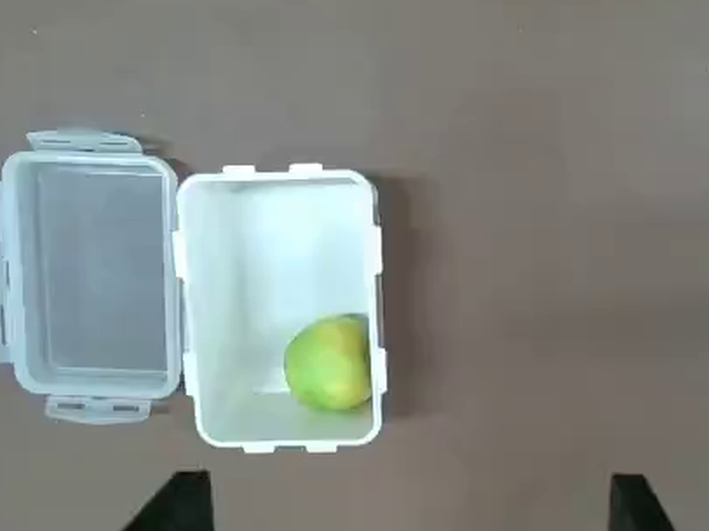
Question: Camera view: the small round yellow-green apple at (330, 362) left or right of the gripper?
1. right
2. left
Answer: 2

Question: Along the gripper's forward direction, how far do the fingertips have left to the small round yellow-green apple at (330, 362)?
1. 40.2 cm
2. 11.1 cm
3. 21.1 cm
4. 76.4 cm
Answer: 1

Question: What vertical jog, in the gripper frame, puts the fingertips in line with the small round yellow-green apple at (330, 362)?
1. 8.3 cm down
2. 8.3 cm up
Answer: 1

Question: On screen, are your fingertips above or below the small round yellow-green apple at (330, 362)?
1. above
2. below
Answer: 2

